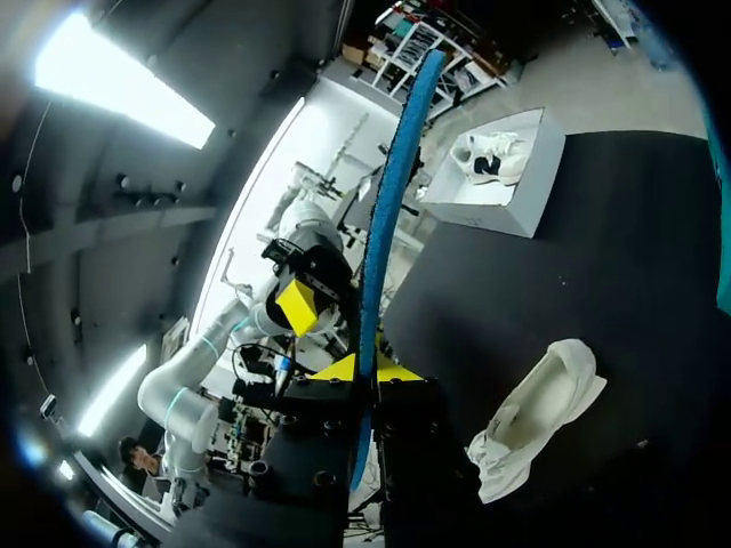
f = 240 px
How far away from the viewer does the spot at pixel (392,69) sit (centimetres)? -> 329.5
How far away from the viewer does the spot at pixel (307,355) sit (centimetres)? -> 229.1
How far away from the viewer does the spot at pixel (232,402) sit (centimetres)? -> 365.9
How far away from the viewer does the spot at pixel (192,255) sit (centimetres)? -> 396.8
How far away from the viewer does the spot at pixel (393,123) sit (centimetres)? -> 430.2
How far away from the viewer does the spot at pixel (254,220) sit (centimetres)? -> 424.1
